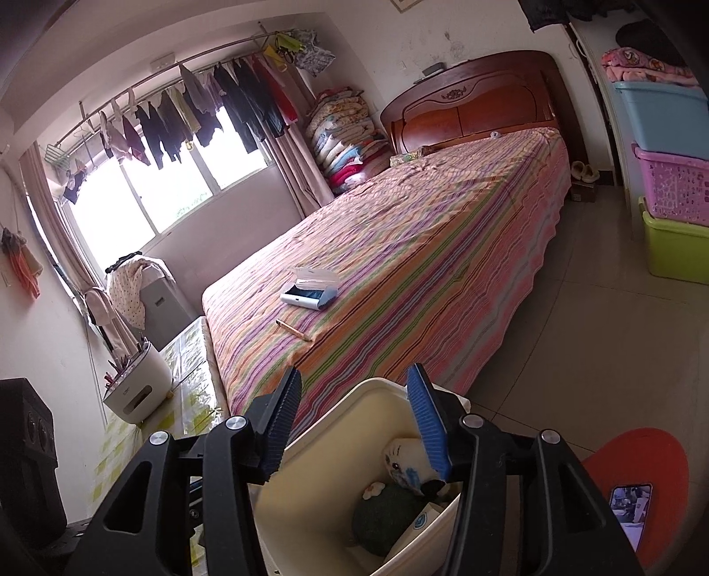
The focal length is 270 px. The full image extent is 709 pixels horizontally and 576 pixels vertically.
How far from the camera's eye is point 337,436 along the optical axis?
0.899 feet

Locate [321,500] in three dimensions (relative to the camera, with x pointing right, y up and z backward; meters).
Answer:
(-0.040, -0.243, -0.267)

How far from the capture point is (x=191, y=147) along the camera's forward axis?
2.067 metres

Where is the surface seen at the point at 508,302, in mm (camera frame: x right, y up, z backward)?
(437, -2, -685)

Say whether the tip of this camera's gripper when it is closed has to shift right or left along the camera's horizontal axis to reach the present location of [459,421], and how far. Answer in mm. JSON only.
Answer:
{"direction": "right", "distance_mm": 32}

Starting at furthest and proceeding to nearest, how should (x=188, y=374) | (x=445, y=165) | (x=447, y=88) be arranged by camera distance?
(x=447, y=88), (x=445, y=165), (x=188, y=374)

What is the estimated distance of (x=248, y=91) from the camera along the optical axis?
1833mm

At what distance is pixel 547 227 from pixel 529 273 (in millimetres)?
294

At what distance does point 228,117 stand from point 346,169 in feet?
4.566

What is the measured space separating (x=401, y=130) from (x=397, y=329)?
2319mm

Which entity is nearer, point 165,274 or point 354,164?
point 165,274

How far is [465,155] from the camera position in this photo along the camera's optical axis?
124.2 centimetres

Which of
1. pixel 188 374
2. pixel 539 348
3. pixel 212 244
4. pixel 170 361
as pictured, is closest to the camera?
pixel 188 374

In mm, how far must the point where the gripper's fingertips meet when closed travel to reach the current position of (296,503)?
240

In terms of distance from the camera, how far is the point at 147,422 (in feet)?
1.562

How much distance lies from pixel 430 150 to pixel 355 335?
6.402 feet

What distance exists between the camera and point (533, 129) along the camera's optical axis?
1145 millimetres

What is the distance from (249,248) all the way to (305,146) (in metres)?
1.260

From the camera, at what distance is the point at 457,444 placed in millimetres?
69

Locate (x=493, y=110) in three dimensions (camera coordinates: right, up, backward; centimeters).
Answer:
(95.9, 131.9, -134.7)

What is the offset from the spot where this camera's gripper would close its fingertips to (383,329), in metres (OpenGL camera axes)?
(0.049, -0.011, -0.337)

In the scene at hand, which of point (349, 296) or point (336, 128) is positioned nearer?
point (349, 296)

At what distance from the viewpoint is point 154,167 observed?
200.5cm

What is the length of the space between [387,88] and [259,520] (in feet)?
9.370

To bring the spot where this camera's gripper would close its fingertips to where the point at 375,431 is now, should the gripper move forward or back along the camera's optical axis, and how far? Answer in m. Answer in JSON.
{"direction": "forward", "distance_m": 0.168}

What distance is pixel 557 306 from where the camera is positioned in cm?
75.2
